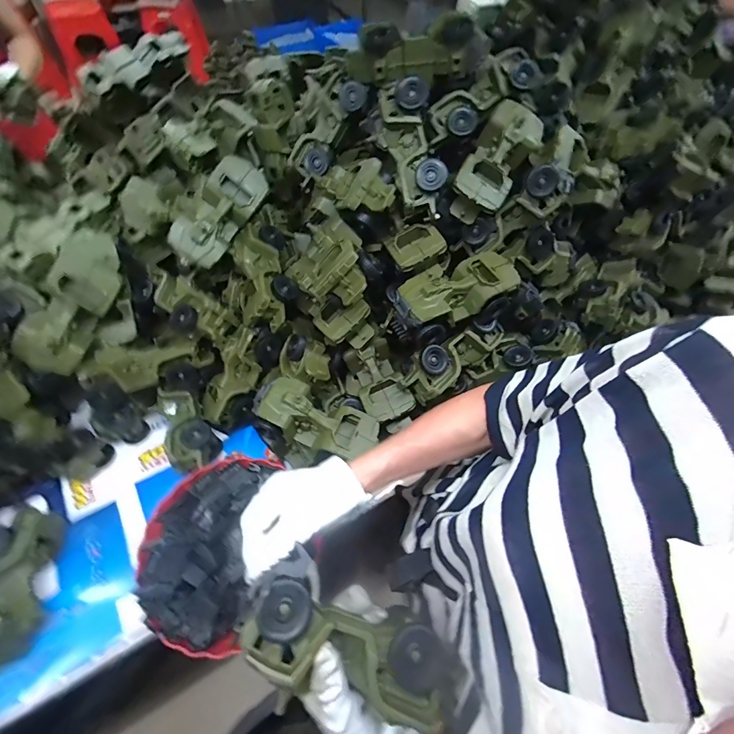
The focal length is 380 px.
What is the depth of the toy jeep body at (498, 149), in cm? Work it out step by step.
Edges: (530, 109), (468, 201)
Real size ≈ 16.6 cm
Size in pixels = √((530 − 468)² + (201 − 109)²) = 111 px
Distance from the camera = focal length × real size / size in pixels = 380 × 16.6 / 111 = 56.8 cm
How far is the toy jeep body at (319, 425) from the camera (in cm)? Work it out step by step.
Edges: (257, 392), (371, 448)
Real size ≈ 18.7 cm
Size in pixels = √((371 − 257)² + (448 − 392)²) = 127 px
Distance from the camera = focal length × real size / size in pixels = 380 × 18.7 / 127 = 56.0 cm
